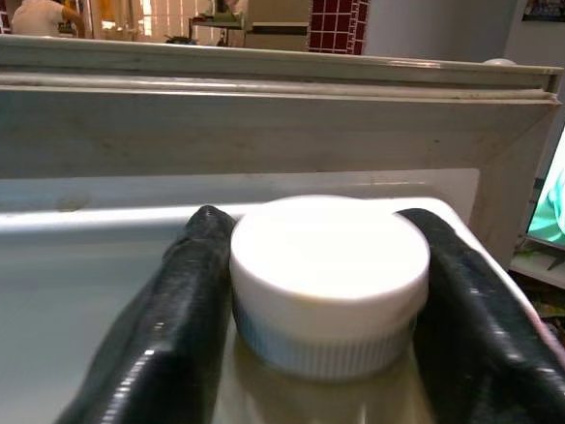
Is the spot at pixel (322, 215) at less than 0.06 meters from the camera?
No.
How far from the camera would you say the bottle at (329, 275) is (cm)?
6.6 centimeters.
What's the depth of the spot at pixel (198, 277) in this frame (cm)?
6.5 centimeters.
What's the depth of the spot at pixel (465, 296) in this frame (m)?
0.063 meters.
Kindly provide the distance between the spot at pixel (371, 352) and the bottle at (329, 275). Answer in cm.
1.5 centimeters.
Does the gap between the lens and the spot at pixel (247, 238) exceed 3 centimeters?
Yes.
